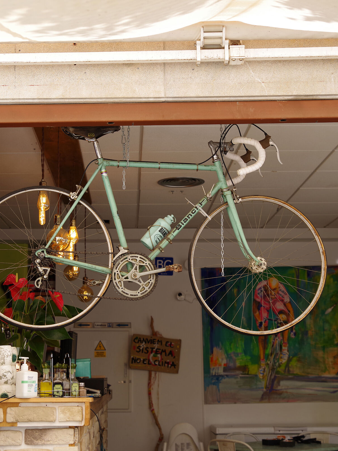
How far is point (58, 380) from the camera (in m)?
3.938
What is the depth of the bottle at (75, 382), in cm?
455.0
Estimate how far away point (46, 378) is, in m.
3.964
